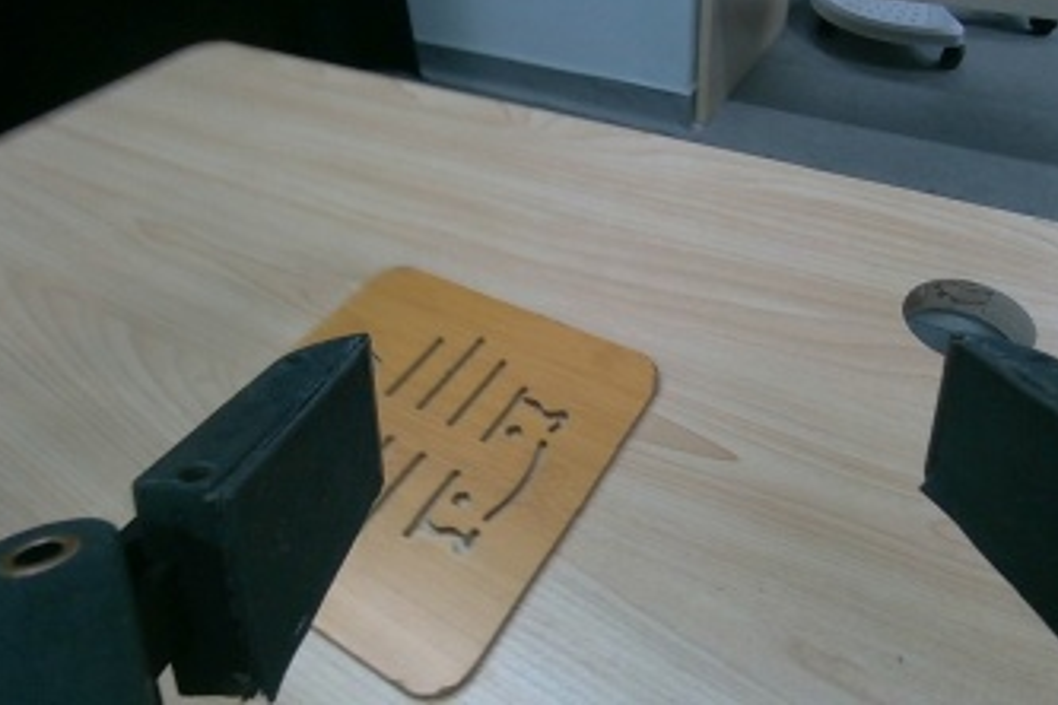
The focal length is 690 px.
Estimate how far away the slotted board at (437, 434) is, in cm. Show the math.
Physical size ~ 13.6 cm
Edges: (318, 618), (519, 309)
Apparent size = sqrt((519 - 318)**2 + (618 - 309)**2) = 369 px
Distance = focal length * physical size / apparent size = 690 * 13.6 / 369 = 25.4 cm
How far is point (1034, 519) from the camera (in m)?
0.078
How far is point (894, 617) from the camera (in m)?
0.197
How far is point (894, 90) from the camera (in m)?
1.625
